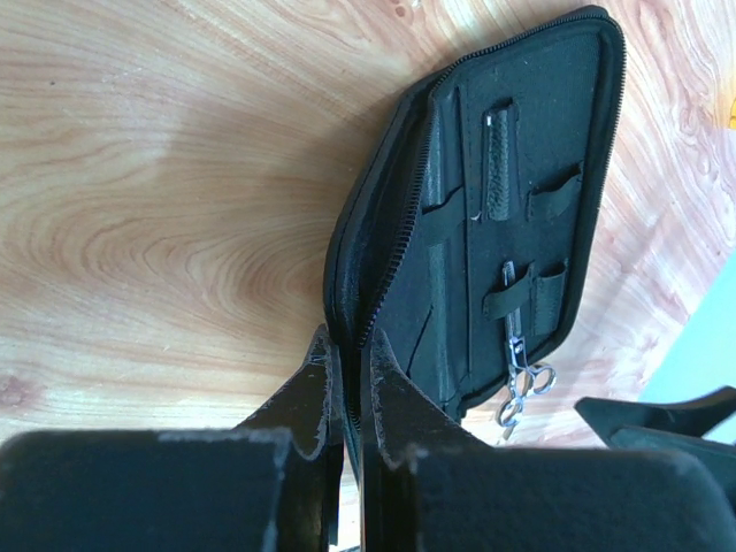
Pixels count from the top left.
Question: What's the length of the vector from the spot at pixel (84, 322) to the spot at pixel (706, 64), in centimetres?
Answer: It's about 40 centimetres.

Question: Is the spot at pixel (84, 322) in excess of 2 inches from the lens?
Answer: yes

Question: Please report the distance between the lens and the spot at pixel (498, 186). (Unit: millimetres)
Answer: About 228 millimetres.

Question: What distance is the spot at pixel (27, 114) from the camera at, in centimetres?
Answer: 11 centimetres.

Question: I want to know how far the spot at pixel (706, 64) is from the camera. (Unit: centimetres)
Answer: I'd say 34 centimetres.

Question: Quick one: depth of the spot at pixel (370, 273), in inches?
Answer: It's 6 inches away.

